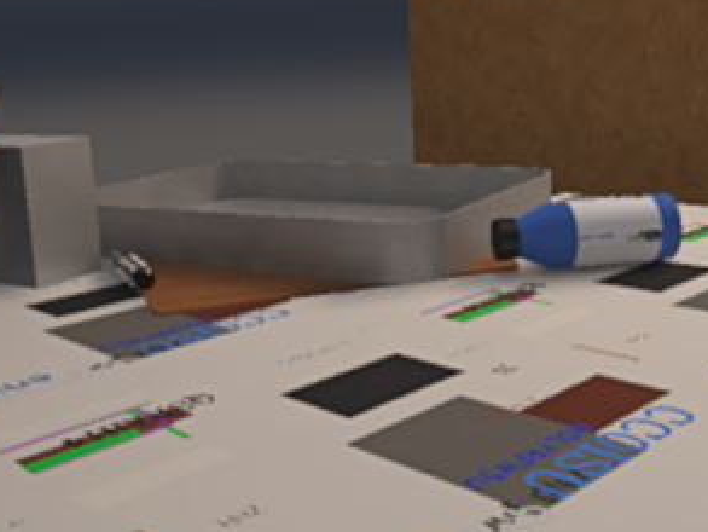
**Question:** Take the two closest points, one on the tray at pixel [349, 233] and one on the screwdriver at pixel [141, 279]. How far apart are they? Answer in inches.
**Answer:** 0.5

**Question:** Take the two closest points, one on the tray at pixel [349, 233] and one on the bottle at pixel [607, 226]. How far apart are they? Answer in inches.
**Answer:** 0.7

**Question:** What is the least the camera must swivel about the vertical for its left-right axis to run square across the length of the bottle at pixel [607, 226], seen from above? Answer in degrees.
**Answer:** 82

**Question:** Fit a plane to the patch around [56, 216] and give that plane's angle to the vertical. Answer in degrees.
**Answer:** 0

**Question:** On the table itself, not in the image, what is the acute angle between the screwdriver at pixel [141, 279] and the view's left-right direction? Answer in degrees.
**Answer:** 64

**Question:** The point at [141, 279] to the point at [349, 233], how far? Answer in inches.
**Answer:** 5.8

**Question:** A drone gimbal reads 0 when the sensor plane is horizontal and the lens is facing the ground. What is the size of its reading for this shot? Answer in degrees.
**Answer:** 77

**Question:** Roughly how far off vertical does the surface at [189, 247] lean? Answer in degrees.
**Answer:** 0

